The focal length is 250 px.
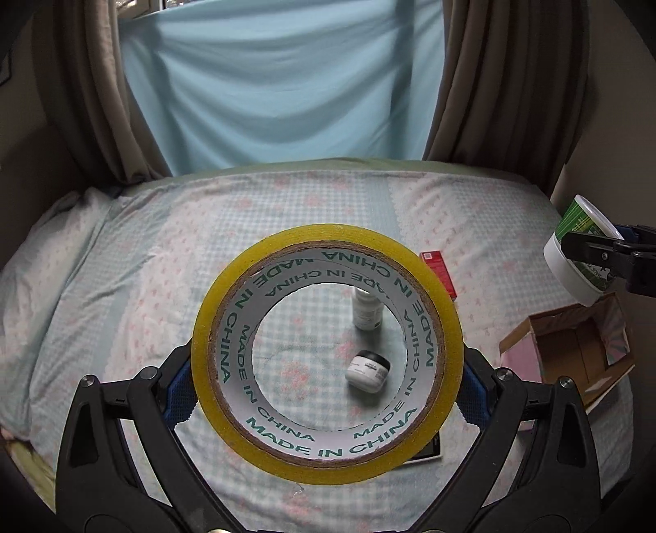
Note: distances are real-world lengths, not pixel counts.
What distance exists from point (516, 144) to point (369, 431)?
1015 mm

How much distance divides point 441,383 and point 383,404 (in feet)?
0.98

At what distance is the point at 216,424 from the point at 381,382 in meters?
0.29

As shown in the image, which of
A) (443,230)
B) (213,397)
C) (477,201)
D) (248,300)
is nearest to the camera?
(213,397)

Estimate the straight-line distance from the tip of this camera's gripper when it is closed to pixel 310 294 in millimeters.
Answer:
311

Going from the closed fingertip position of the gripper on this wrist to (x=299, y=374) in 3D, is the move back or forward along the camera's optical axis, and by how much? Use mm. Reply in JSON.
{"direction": "forward", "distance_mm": 217}

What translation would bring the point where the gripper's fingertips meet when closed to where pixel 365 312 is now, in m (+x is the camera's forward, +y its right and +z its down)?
(0.222, 0.052, 0.051)

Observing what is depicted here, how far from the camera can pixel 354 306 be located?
363 mm

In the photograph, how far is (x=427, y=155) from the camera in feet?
2.58

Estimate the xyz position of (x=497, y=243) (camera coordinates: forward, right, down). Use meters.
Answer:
(0.490, 0.389, -0.021)

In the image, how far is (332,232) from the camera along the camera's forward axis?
91 millimetres

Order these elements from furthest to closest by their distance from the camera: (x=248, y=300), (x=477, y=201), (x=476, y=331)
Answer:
1. (x=477, y=201)
2. (x=476, y=331)
3. (x=248, y=300)

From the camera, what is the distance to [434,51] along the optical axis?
24.49 inches

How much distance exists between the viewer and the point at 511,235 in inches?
19.74

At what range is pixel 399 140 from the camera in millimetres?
910

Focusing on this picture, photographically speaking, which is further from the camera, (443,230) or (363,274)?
(443,230)

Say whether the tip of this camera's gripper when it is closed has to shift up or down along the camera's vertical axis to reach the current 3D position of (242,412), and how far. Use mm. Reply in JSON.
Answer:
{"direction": "down", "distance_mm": 23}

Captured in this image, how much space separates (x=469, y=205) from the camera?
0.58 meters

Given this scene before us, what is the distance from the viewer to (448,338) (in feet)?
0.25

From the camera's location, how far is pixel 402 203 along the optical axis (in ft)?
1.93

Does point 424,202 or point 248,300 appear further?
point 424,202

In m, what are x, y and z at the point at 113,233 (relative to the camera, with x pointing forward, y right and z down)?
(0.574, -0.668, -0.057)

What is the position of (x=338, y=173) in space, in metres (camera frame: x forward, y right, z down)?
(0.659, 0.025, -0.212)

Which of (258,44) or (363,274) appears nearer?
(363,274)

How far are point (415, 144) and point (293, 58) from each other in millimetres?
558

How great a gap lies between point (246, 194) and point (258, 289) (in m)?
0.59

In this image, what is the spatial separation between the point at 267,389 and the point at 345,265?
1.055ft
